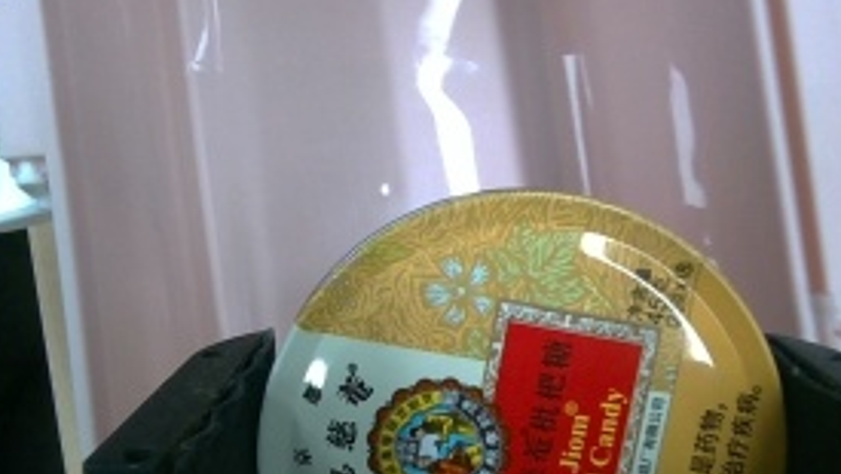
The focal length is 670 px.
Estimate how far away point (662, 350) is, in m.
0.082
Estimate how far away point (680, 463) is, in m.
0.083
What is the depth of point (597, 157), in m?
0.270
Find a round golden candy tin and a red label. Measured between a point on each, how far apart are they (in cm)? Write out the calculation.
Round golden candy tin: pixel (524, 417), depth ~ 8.2 cm
Red label: pixel (567, 383), depth ~ 8.2 cm
Difference across the image ~ 0.7 cm
Depth difference = 8.2 - 8.2 = 0.0 cm
Distance = sqrt(difference across the image**2 + depth difference**2) = sqrt(0.7**2 + 0.0**2) = 0.7 cm
